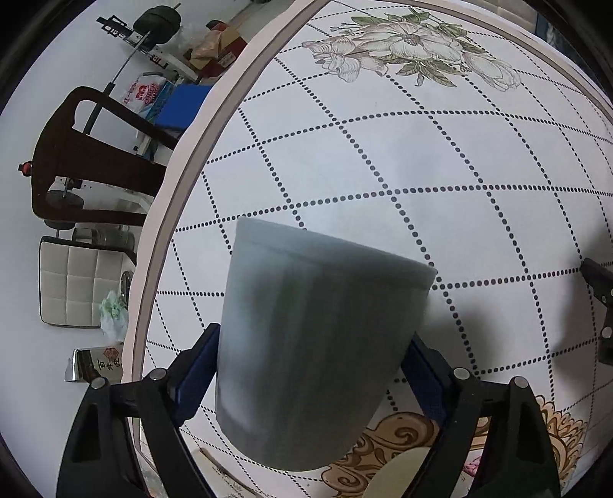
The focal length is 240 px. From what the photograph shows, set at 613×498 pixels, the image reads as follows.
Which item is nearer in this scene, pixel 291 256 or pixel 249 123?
pixel 291 256

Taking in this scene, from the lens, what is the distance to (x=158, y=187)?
678 millimetres

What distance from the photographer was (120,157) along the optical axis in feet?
1.685

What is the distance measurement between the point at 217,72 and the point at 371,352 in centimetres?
187.2

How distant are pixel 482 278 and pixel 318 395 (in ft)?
0.366

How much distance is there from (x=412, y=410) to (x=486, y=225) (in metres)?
0.124

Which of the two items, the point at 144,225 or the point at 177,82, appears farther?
the point at 177,82

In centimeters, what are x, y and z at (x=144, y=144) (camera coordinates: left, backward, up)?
(123.6, -129.8, 87.3)

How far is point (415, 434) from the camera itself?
0.377 ft

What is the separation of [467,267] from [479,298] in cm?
2.0

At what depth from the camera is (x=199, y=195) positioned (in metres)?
0.185

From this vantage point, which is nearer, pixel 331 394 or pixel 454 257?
pixel 331 394

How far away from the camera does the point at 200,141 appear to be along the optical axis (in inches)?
7.43

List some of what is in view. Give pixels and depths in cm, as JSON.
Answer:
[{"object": "cup", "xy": [317, 344], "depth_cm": 6.9}, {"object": "bench", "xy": [440, 161], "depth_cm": 12.0}]

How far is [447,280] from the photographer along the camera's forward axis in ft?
0.386

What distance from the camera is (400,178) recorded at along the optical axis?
5.07 inches

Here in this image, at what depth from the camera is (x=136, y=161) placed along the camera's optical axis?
56.9 centimetres

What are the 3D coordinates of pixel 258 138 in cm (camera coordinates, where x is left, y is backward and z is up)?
(3.9, -16.6, 9.6)
